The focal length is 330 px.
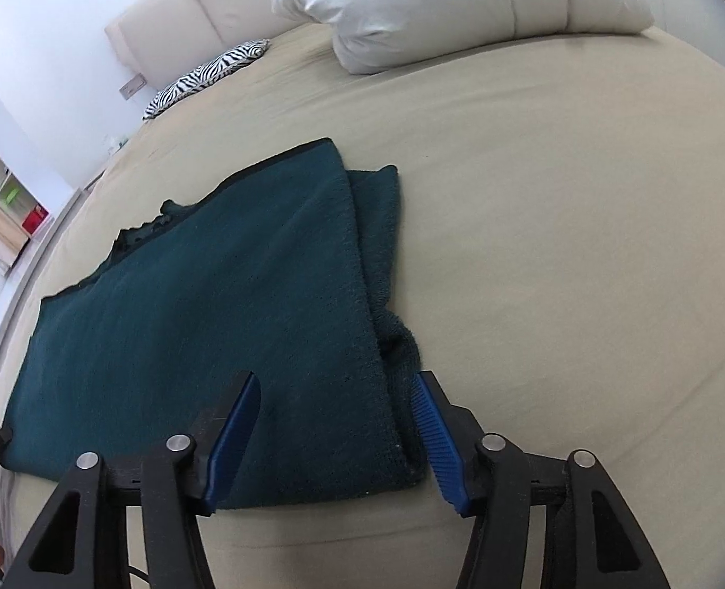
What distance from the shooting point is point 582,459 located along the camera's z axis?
62 millimetres

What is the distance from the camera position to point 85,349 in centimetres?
20.4

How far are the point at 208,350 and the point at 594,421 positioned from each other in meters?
0.192

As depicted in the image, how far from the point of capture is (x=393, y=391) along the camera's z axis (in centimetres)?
12.7

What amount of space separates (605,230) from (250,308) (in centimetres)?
20.6

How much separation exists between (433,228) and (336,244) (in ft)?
0.182

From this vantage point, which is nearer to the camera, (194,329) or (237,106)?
(194,329)

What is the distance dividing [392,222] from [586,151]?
0.164 meters

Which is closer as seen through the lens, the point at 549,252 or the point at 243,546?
the point at 243,546

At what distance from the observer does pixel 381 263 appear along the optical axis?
0.542 ft

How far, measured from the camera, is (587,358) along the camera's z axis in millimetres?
114

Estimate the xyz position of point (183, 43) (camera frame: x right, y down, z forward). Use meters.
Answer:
(-0.754, -1.114, 0.937)

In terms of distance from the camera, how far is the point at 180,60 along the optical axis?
39.09 inches

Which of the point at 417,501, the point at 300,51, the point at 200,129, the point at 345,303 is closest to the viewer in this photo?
the point at 417,501

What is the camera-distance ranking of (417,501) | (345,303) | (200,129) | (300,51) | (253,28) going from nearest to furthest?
(417,501), (345,303), (200,129), (300,51), (253,28)

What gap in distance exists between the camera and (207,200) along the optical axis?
0.859ft

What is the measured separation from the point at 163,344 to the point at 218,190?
0.501ft

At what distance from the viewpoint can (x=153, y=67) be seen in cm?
96.9

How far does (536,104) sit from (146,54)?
159.8cm

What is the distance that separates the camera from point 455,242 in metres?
0.170

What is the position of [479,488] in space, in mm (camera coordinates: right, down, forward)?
(28, 45, 62)

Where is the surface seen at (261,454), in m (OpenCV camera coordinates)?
(-0.042, 0.069, 0.122)

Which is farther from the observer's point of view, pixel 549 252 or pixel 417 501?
pixel 549 252
